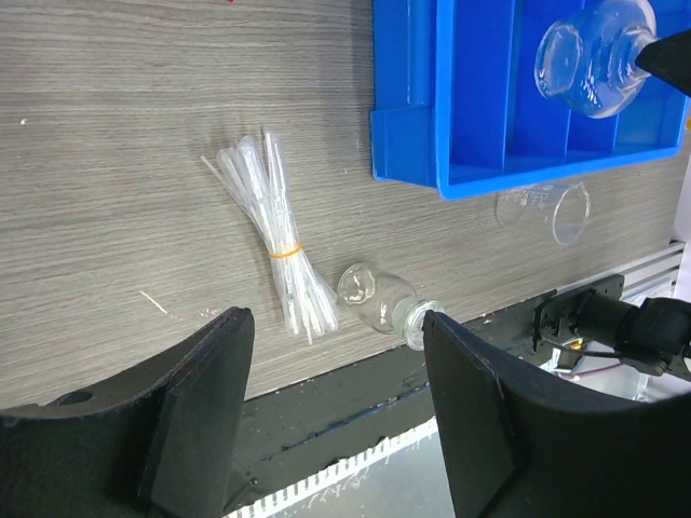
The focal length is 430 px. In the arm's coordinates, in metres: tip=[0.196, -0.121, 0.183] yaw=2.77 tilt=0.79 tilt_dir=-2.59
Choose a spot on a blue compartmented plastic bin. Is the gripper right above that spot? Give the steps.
Blue compartmented plastic bin: pixel (464, 124)
Spot straight below the gripper: (207, 229)
Error right in the image ≈ 0.214 m
Error up in the image ≈ 0.071 m
Image right, in the arm's axes = (cos(yaw), sin(yaw)) = (cos(2.77), sin(2.77)) = (-0.932, 0.363)
Image up, in the arm's axes = (-sin(yaw), cos(yaw)) = (-0.363, -0.932)
Move = error right × image right + error up × image up = 0.214 × (-0.932, 0.363) + 0.071 × (-0.363, -0.932) = (-0.225, 0.012) m
Target = tip + move = (0.196, -0.121) + (-0.225, 0.012) = (-0.029, -0.109) m
Length of the move = √((-0.225)² + 0.012²) = 0.225 m
Lined up (within 0.02 m)? 0.225 ≥ 0.02, so no
